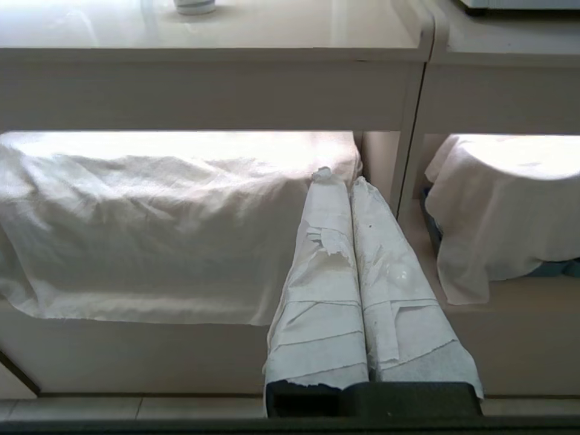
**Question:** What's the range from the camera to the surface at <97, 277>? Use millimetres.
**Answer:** 807 millimetres

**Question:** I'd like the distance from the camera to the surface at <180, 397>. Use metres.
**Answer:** 1.05 metres

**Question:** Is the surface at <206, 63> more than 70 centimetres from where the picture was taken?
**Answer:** no

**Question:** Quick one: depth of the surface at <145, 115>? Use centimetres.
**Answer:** 49 centimetres

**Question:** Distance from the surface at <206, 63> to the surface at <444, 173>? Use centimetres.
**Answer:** 51 centimetres

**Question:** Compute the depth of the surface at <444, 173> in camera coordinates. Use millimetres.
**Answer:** 749 millimetres

